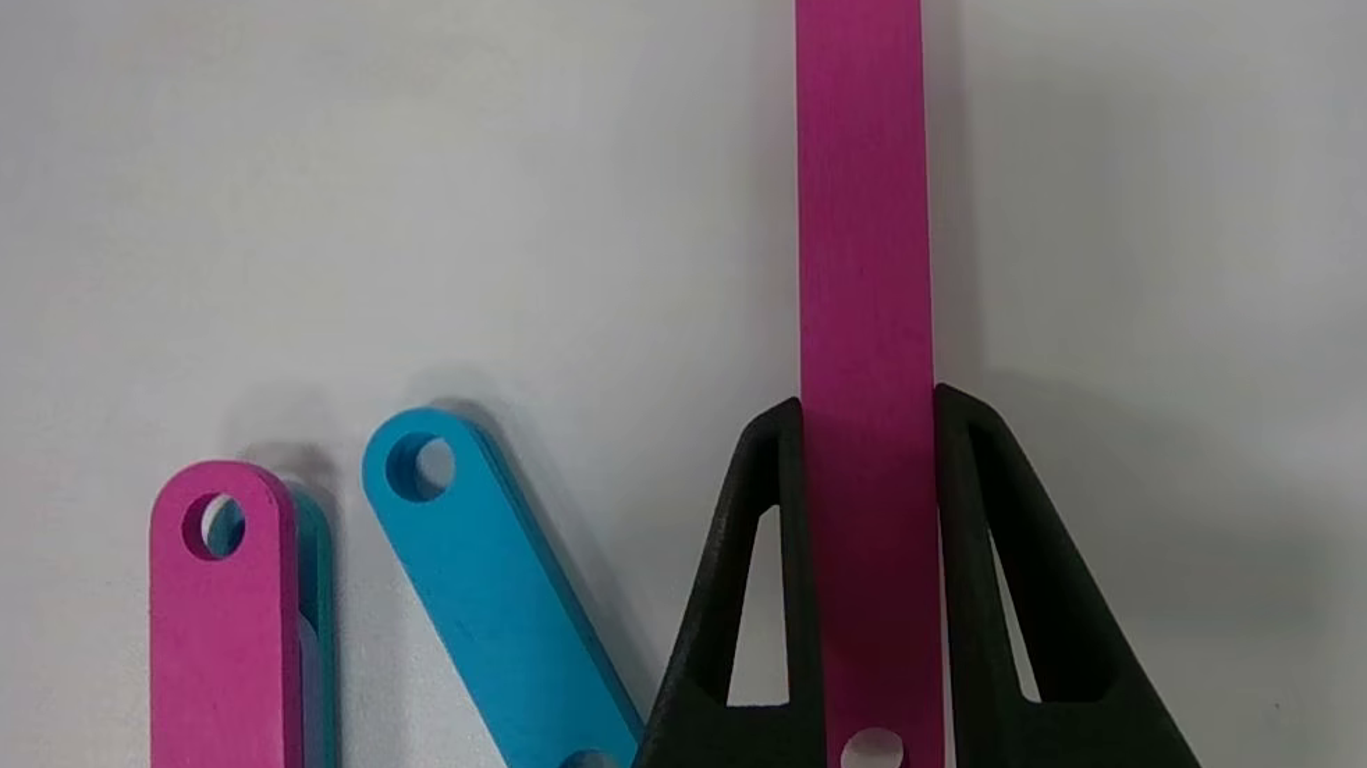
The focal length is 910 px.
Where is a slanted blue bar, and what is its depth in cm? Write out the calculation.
Position in the image: (500, 607)
Edges: (468, 692), (591, 627)
Size in the image = √((591 - 468)² + (692 - 627)²) = 139 px
Real size ≈ 1.9 cm
Depth = focal length × real size / size in the image = 910 × 1.9 / 139 = 12.4 cm
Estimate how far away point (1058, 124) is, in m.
0.133
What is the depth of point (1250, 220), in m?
0.130
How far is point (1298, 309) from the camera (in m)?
0.129
